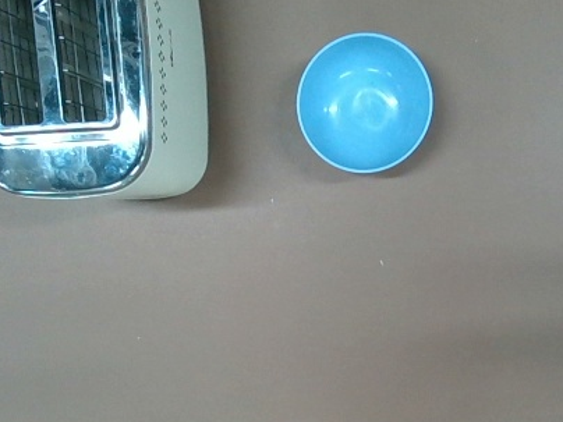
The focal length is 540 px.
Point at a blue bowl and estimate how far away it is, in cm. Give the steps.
Pixel: (365, 87)
Edge pixels: (365, 34), (365, 172)
Size in pixels = 172 - 34 = 138 px
Actual size ≈ 13.5 cm
Distance from the camera = focal length × actual size / size in pixels = 540 × 13.5 / 138 = 52.8 cm
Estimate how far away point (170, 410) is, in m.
0.64
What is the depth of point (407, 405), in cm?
62.7
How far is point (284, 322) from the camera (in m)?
0.62
